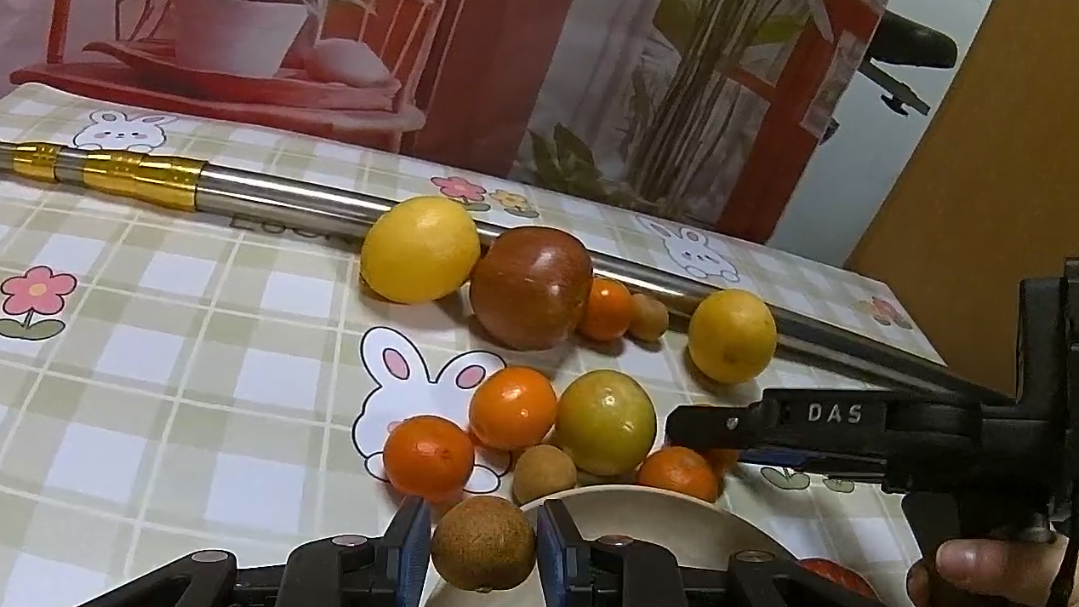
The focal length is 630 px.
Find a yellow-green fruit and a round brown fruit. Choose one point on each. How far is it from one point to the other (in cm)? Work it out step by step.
Yellow-green fruit: at (605, 419), depth ≈ 26.3 cm
Round brown fruit: at (483, 542), depth ≈ 13.1 cm
Offset across the image ≈ 5.5 cm
Depth offset = 26.3 - 13.1 = 13.2 cm
Distance = √(offset across the image² + depth offset²) = √(5.5² + 13.2²) = 14.3 cm
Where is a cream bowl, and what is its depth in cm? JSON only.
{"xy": [661, 510], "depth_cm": 24.4}
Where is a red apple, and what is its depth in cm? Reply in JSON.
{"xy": [529, 287], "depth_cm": 30.1}
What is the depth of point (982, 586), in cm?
15.5
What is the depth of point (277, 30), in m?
0.55
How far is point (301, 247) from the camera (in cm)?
34.1
